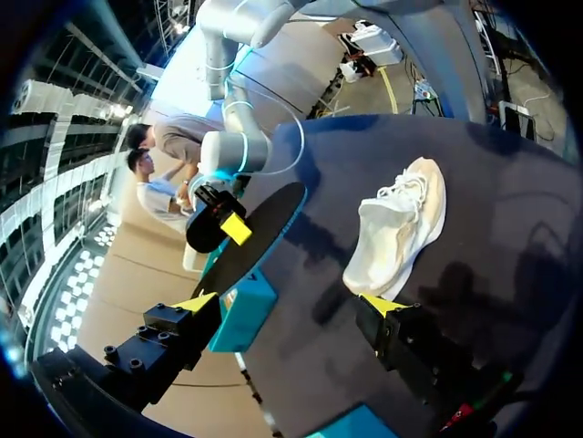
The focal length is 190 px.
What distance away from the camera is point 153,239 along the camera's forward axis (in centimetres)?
239.6

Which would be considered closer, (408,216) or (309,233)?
(408,216)

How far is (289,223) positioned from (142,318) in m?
2.219

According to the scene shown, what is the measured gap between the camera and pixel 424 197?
0.256 meters

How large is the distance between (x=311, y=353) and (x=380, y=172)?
485 millimetres

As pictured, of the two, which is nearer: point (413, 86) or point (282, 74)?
point (413, 86)

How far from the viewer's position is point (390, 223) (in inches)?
10.18

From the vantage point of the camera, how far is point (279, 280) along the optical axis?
1.958ft

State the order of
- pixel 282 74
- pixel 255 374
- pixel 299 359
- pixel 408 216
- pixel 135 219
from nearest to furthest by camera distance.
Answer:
pixel 408 216 < pixel 299 359 < pixel 255 374 < pixel 282 74 < pixel 135 219

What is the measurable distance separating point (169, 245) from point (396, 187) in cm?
305.8

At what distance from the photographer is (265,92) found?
1846 millimetres

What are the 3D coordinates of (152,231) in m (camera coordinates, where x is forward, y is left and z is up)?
(2.325, 2.020, -0.113)

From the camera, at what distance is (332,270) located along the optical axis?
454 mm

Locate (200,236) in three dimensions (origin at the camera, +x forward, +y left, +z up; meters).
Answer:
(0.301, 0.150, -0.022)

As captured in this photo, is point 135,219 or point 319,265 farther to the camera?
point 135,219

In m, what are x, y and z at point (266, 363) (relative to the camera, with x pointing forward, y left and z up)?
(0.503, 0.075, -0.453)

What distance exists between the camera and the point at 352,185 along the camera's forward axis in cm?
48.6

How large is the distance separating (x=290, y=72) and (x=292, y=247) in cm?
223.3

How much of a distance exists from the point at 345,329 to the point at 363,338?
4.8 centimetres

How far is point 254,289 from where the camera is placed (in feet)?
1.815

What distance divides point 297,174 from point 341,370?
0.649 m

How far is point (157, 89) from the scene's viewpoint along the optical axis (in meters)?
1.164

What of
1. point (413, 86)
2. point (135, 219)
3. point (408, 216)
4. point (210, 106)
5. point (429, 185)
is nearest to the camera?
point (408, 216)
